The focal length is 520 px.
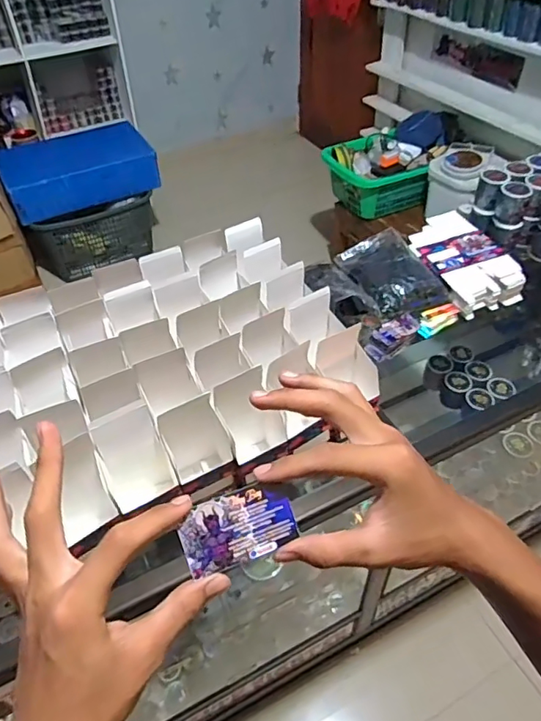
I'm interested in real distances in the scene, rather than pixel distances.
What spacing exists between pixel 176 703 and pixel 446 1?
233.4 centimetres

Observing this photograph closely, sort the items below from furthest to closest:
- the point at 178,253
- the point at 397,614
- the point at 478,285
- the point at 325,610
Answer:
the point at 397,614 → the point at 325,610 → the point at 478,285 → the point at 178,253

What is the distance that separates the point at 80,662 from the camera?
0.894ft

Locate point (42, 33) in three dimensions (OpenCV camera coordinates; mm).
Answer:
(-1041, -1496, 2381)

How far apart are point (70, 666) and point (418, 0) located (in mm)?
2436

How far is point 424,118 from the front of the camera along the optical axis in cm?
206.5

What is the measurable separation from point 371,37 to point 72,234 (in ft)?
5.319

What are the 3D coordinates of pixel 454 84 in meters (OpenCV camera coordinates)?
(0.771, -1.159, 2.186)

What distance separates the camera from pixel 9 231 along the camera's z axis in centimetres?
207.8

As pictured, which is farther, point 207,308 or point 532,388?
point 532,388

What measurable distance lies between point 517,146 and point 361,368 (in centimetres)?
162.5

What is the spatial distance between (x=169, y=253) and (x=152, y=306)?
102mm

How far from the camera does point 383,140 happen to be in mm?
2112

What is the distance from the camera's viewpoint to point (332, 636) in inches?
47.06

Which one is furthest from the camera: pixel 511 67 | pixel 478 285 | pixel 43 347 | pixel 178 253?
pixel 511 67

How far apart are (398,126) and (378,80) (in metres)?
0.455

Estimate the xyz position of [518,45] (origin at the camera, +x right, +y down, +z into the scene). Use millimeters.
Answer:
(844, -1074, 1772)

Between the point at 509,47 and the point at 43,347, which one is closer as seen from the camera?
the point at 43,347

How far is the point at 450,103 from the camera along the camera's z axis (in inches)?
88.06

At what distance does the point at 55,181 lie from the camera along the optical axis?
2077 mm

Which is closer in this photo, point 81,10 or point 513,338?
point 513,338

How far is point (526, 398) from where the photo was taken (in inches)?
69.69

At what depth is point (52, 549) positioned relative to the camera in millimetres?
295
